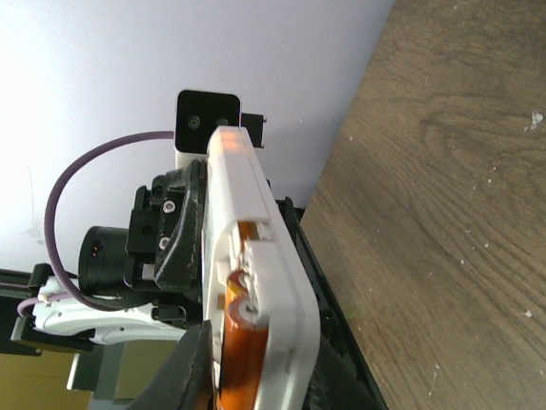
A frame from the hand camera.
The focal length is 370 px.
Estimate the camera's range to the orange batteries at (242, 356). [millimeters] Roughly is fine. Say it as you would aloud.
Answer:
Sixty-seven millimetres.
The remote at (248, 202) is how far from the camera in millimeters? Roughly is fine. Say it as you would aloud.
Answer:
One hundred millimetres.
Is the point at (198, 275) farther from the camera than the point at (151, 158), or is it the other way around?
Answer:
The point at (151, 158).
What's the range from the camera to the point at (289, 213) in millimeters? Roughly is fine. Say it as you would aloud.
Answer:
Two hundred forty-six millimetres.
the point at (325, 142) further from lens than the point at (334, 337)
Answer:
Yes.
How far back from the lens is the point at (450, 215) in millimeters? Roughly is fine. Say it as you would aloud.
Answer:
Three hundred ninety millimetres.
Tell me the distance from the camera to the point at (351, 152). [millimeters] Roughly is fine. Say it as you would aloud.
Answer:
Six hundred eighteen millimetres.
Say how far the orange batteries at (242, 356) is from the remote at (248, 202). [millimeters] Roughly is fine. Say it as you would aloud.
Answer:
Forty-three millimetres.
